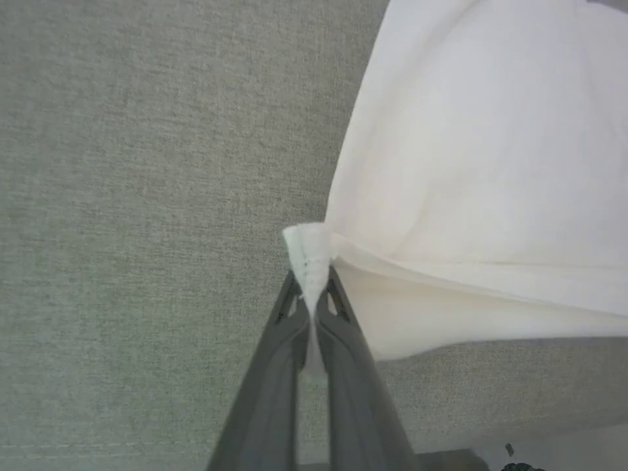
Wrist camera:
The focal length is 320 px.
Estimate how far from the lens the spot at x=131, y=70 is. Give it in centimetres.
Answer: around 13.2 centimeters
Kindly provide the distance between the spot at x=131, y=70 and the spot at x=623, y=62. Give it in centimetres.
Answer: around 26.8 centimeters
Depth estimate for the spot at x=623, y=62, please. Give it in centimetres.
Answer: around 17.5 centimeters
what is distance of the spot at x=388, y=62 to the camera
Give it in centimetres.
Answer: around 14.4 centimeters
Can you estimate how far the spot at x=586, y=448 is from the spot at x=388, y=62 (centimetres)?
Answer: around 23.7 centimeters
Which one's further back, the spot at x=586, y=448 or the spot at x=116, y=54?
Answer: the spot at x=586, y=448
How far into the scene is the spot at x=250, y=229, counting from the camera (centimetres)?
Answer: around 13.4 centimeters
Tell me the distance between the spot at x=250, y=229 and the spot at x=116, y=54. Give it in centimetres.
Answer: around 9.3 centimeters
